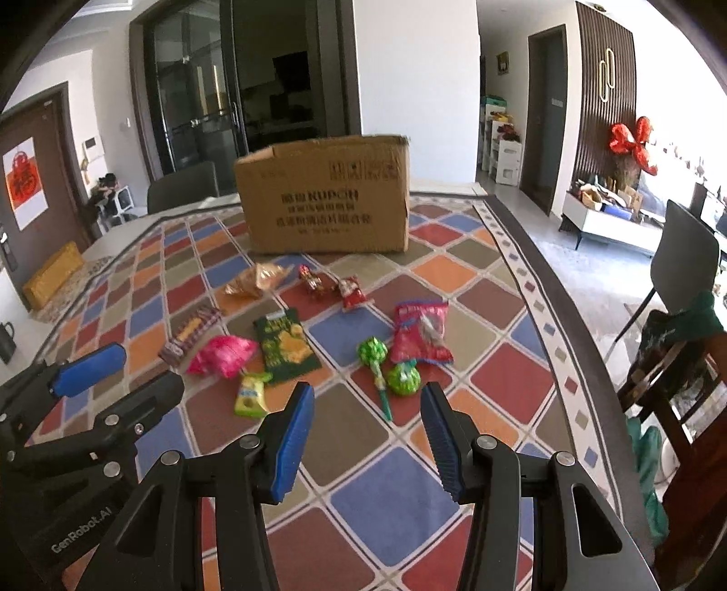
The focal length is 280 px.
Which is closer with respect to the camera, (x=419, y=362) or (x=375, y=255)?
(x=419, y=362)

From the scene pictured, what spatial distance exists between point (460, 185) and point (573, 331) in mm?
519

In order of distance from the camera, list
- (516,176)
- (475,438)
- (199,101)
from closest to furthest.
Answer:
(475,438) < (199,101) < (516,176)

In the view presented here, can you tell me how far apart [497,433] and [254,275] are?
297mm

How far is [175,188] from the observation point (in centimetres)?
80.6

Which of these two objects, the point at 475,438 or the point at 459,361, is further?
the point at 459,361

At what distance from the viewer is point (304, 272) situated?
0.338 m

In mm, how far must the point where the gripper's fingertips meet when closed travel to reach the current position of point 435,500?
104

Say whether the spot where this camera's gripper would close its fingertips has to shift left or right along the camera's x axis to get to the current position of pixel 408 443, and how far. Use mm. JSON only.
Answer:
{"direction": "right", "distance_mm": 29}

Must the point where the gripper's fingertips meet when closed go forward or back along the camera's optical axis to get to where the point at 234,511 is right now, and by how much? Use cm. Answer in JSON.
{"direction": "back", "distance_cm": 8.2}

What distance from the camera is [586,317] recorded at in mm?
1264

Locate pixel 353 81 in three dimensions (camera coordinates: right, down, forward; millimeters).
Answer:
(-69, -1117, 1010)

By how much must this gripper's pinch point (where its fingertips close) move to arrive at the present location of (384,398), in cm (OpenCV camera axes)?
(1.2, 3.1, 8.7)

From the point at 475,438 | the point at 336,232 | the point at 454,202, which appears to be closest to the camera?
the point at 475,438

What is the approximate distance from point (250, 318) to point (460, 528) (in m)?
0.291

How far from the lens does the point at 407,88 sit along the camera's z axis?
39.93 inches

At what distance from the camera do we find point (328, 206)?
340 millimetres

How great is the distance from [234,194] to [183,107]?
1360mm

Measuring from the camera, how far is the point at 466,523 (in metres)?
0.139

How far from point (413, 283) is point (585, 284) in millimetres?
1824

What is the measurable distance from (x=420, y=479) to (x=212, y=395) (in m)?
0.197

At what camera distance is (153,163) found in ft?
4.401

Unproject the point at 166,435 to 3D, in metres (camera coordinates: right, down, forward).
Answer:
(-0.187, 0.113, 0.192)

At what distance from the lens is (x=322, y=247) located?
385mm

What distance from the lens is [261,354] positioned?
263mm

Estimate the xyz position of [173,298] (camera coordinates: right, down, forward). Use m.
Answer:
(-0.292, -0.023, 0.348)

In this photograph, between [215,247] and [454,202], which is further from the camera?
[454,202]
